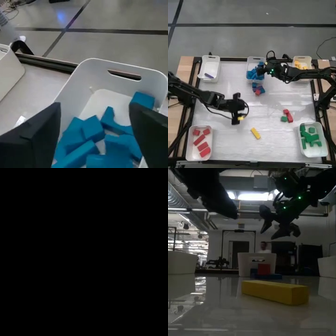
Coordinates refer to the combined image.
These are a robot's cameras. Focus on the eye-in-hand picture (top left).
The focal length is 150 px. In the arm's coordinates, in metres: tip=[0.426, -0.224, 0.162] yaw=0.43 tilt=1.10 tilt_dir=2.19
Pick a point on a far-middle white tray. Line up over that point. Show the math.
Far-middle white tray: pixel (117, 70)
Spot straight below the gripper: (120, 157)
Gap right in the picture ≈ 0.021 m
Gap up in the picture ≈ 0.126 m
Picture right, in the arm's axes = (cos(yaw), sin(yaw)) = (cos(0.43), sin(0.43)) = (0.909, 0.417)
Picture up, in the arm's axes = (-sin(yaw), cos(yaw)) = (-0.417, 0.909)
Move = gap right · picture right + gap up · picture up = 0.021 · (0.909, 0.417) + 0.126 · (-0.417, 0.909) = (-0.033, 0.123) m
New position = tip + move = (0.426, -0.224) + (-0.033, 0.123) = (0.393, -0.101) m
Length of the move = √((-0.033)² + 0.123²) = 0.127 m
Lined up to begin with (within 0.02 m)? 0.127 ≥ 0.02, so no
